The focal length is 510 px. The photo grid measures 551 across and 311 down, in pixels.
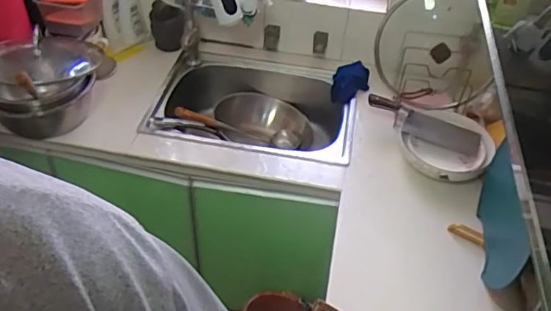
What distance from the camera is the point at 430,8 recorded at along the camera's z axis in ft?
5.076

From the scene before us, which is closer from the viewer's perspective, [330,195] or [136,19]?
[330,195]

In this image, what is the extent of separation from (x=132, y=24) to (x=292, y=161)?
0.771m

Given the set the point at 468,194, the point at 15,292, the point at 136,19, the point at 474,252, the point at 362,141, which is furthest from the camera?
the point at 136,19

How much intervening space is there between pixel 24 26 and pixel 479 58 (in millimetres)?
1299

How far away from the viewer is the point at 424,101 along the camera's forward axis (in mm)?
1436

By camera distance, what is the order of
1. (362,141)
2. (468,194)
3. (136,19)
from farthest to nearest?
(136,19), (362,141), (468,194)

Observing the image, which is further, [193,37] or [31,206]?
[193,37]

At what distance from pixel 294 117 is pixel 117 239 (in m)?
1.383

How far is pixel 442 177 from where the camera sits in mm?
1207

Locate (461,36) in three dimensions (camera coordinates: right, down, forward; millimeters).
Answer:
(527, -336, 1435)

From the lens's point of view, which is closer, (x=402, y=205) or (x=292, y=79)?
(x=402, y=205)

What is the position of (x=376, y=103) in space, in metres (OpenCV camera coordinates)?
(0.273, -0.142, 1.375)

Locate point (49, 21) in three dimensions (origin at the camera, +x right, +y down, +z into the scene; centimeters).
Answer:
(-67.4, -39.9, 151.5)

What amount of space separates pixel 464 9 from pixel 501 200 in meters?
0.567

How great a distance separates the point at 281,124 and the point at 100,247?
1.394 metres

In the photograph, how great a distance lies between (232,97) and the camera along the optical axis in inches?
64.16

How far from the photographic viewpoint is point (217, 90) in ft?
5.613

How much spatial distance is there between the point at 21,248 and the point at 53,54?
1.224 metres

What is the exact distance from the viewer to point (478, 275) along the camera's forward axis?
3.429 ft

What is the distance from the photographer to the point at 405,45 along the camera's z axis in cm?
138.7

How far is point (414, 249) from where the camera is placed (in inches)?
43.54

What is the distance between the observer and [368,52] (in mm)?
1555
